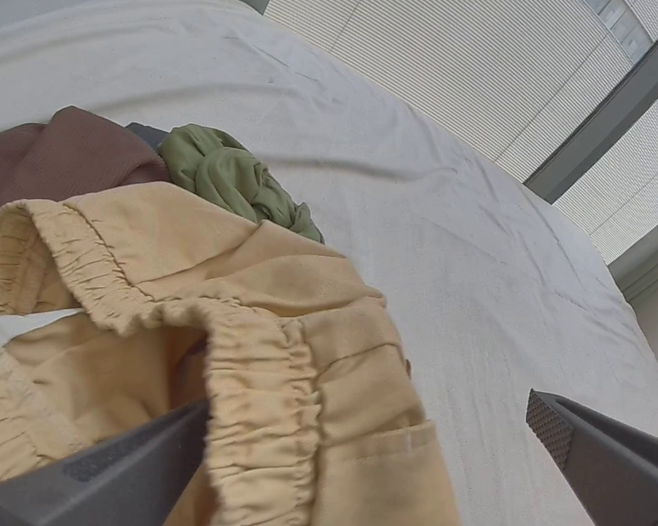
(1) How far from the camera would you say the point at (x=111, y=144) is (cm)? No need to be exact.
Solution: 21 centimetres
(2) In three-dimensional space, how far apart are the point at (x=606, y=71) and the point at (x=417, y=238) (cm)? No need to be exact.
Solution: 132 centimetres
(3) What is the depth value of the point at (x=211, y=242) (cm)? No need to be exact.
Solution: 19 centimetres
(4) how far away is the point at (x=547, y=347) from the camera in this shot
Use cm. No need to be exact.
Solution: 46 centimetres
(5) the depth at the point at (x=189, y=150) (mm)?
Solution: 245 millimetres
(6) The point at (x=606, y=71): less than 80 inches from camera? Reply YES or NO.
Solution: YES
